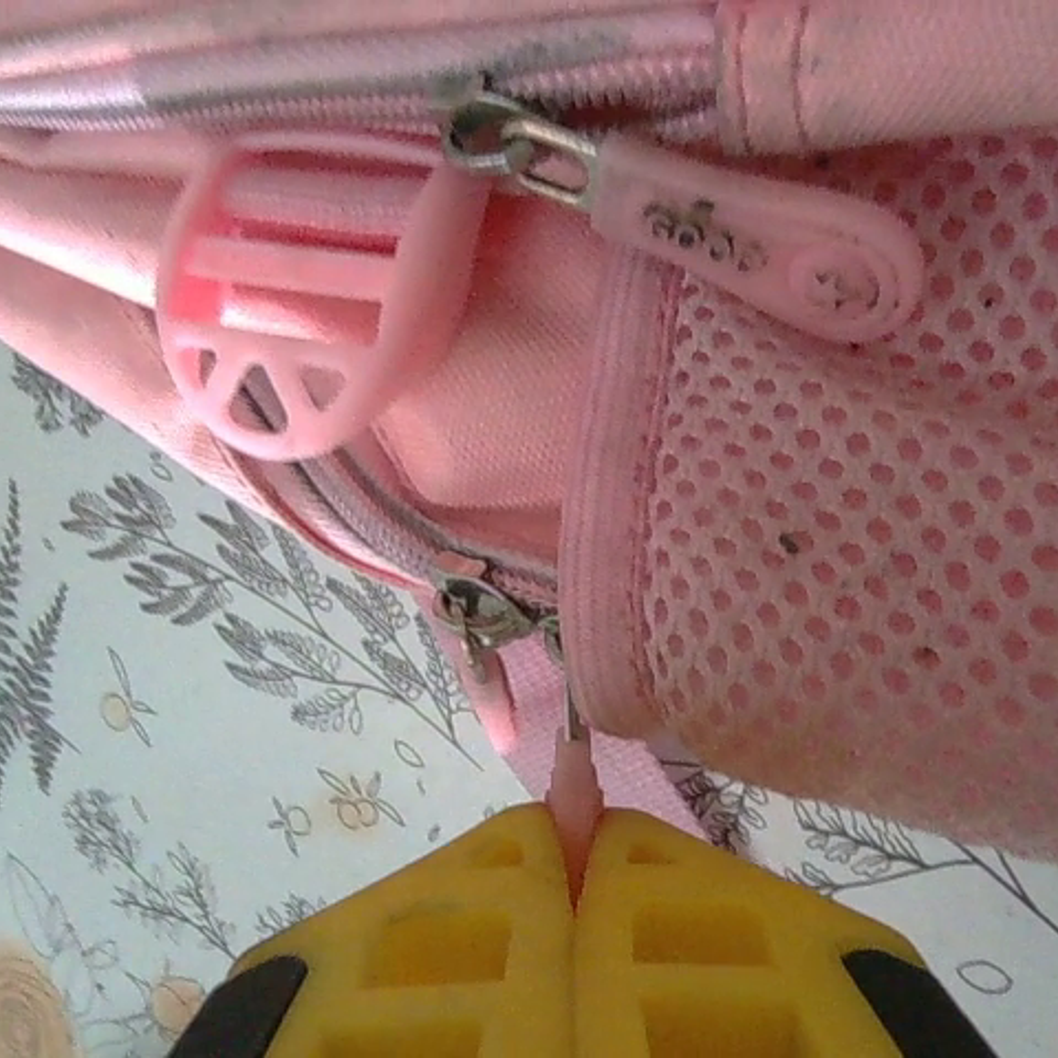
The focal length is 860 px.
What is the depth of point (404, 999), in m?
0.059
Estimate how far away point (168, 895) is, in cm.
18.0
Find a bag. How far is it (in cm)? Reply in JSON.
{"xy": [847, 395], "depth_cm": 7.3}
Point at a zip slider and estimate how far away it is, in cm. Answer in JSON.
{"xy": [827, 263], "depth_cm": 6.9}
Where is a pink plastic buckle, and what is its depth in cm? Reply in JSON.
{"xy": [307, 303], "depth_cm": 8.6}
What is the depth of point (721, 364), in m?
0.077
